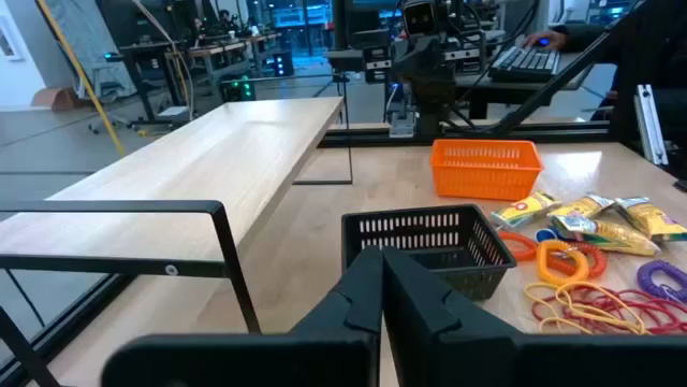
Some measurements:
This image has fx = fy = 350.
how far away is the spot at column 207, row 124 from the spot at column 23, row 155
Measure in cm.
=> 403.6 cm
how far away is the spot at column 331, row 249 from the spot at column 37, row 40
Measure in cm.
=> 562.3 cm
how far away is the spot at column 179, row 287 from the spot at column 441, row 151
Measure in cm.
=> 43.2 cm
